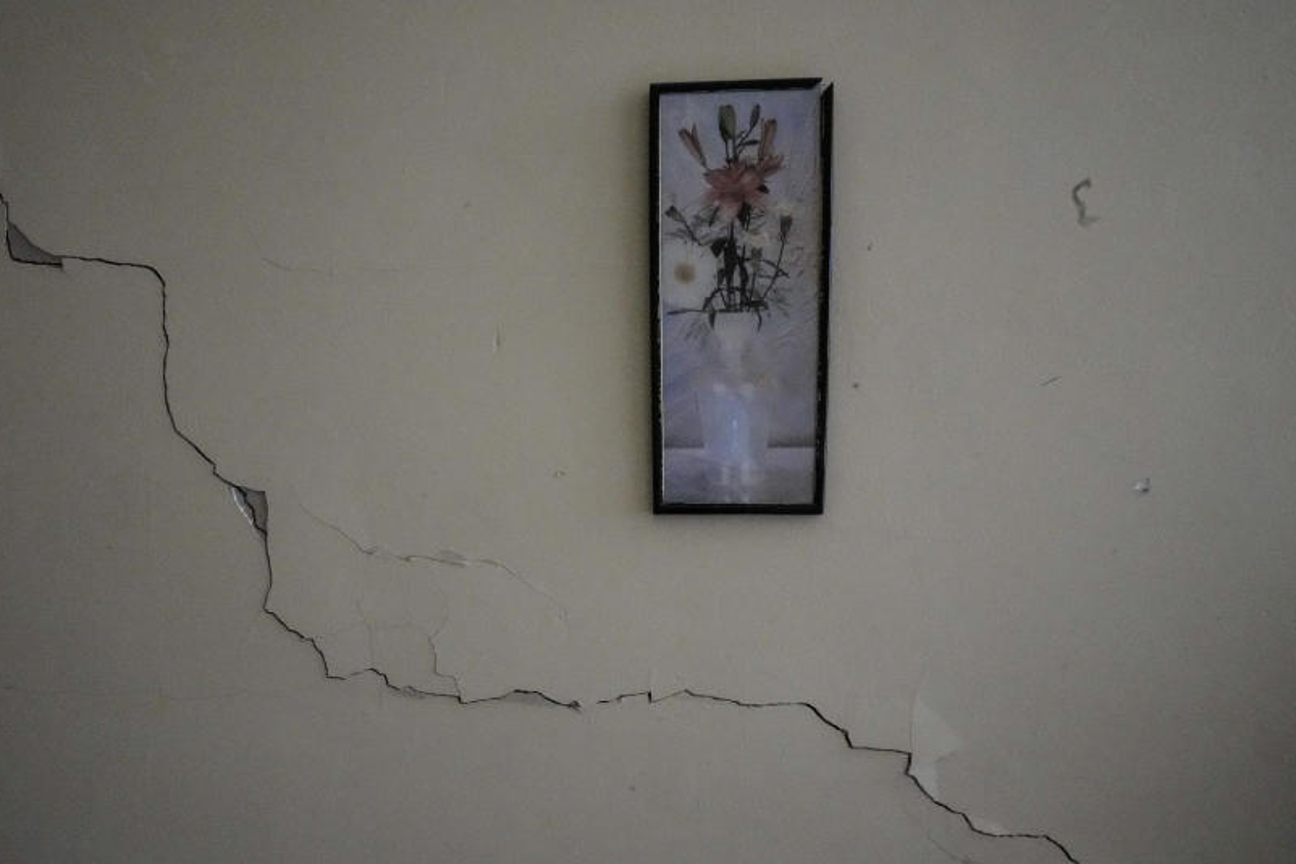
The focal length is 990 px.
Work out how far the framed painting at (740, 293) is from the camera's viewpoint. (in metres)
1.14 meters
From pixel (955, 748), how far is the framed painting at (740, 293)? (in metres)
0.61 meters
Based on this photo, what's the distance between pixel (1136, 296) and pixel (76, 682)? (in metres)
1.38 meters
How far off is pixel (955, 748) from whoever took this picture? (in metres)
1.20 meters
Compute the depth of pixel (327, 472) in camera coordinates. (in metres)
1.21 meters
